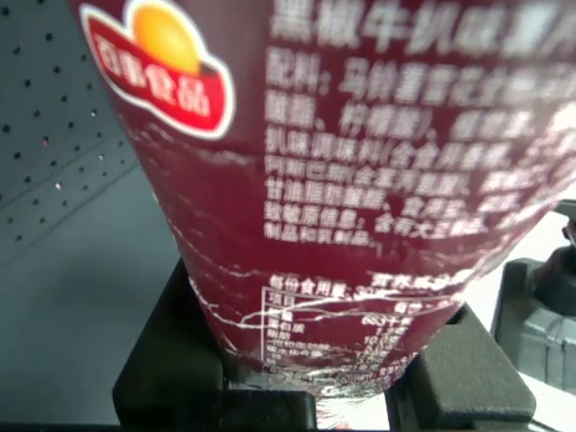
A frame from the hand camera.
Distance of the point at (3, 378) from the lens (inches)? about 12.5 in
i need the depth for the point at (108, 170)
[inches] about 15.4 in
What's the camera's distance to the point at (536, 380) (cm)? about 52.5 cm
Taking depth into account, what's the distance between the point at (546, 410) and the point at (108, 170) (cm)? about 57.1 cm
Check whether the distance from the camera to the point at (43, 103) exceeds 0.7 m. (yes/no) no
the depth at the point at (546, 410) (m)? about 0.495 m
